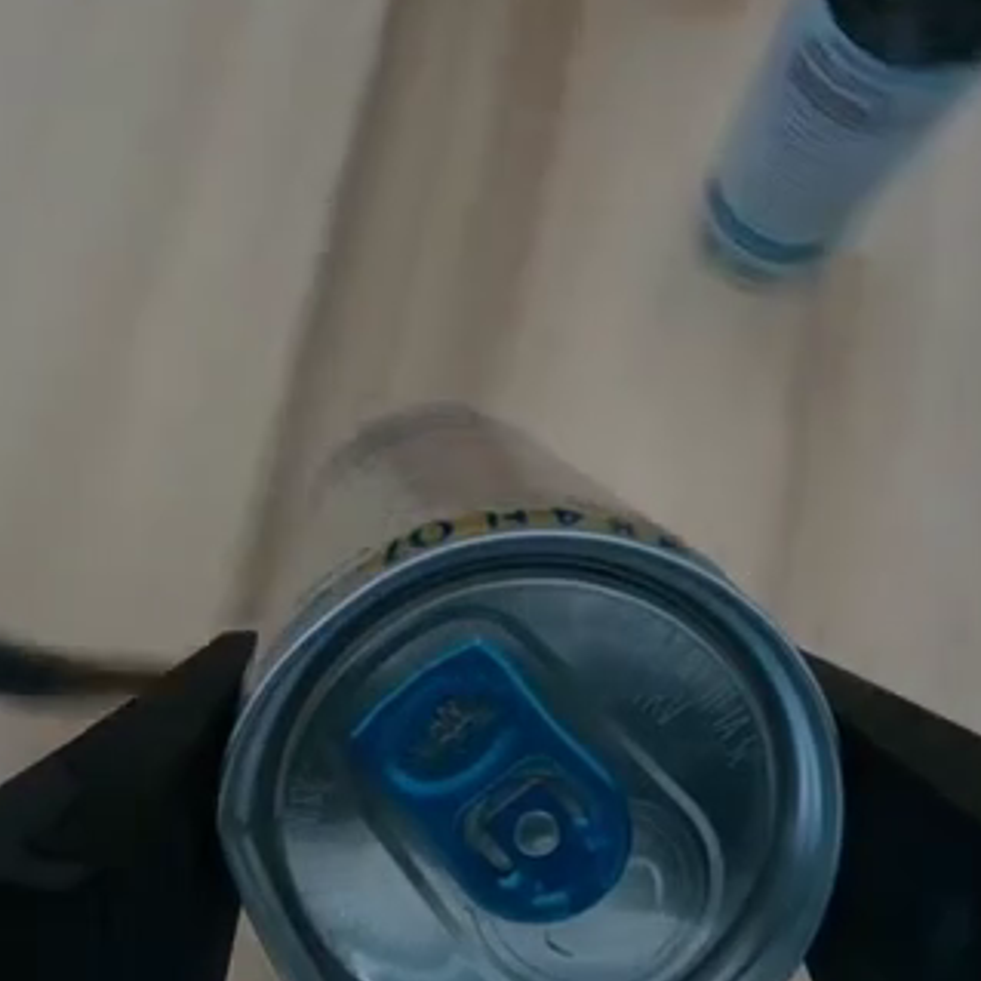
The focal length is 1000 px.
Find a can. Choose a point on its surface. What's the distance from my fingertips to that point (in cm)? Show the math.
Where the fingertips would meet: at (529, 695), depth ≈ 11.0 cm
Can: at (530, 788), depth ≈ 8.1 cm
Forward = object depth - fingertip depth = 8.1 - 11.0 = -2.9 cm
Right of the fingertips ≈ -0.3 cm
Down from the fingertips ≈ 0.3 cm
Straight-line distance = √(forward² + right² + down²) = √((-2.9)² + (-0.3)² + 0.3²) = 2.9 cm
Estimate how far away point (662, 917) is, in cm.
8.4
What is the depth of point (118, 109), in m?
0.38
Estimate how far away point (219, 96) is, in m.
0.38
